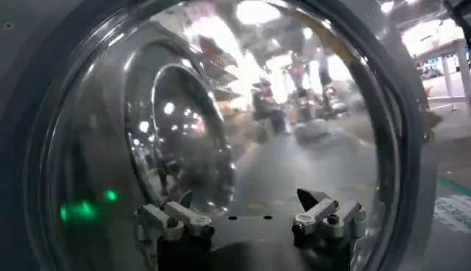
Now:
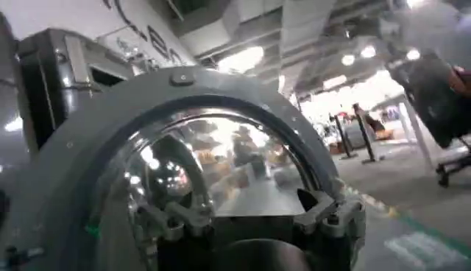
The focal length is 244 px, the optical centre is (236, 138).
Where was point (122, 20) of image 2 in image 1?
out of view
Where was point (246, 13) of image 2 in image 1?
out of view
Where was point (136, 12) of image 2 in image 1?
out of view
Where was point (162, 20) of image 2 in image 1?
out of view
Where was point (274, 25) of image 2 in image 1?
out of view
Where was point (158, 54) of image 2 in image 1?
out of view
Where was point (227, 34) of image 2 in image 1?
out of view
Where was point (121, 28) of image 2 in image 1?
out of view
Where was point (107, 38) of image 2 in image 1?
out of view
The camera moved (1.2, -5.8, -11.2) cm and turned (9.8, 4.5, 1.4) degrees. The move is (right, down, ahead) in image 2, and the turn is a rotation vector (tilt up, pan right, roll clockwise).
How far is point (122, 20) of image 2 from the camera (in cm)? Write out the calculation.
Same point in image 1: out of view, so can't triangulate
Estimated depth ≈ 273.6 cm
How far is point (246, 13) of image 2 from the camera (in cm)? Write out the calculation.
Same point in image 1: out of view, so can't triangulate
Estimated depth ≈ 573.9 cm
